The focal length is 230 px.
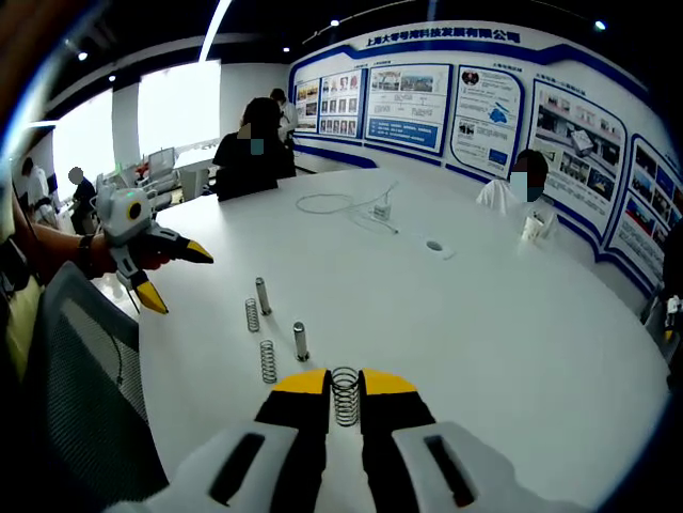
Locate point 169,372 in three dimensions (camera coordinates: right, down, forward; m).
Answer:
(-0.220, 0.136, 0.189)

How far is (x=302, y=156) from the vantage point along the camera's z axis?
162.24 inches

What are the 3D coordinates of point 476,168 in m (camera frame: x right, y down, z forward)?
(1.257, -0.913, 1.756)

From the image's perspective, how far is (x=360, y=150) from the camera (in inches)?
113.99

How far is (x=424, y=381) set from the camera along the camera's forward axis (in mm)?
225

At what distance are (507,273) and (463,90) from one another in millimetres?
2101

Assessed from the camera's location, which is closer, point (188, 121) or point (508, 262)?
point (508, 262)

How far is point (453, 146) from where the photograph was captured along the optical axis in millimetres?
1853

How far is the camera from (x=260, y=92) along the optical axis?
336.9 centimetres

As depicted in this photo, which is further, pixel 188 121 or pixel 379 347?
pixel 188 121

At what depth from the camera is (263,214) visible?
0.571 metres

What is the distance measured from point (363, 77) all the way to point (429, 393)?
131.68 inches

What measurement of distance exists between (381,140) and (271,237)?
8.639 ft

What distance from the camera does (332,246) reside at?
45.5 centimetres

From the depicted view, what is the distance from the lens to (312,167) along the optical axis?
13.031 feet

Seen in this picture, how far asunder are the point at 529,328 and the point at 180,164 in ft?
8.405

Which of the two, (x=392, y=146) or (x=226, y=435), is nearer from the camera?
(x=226, y=435)
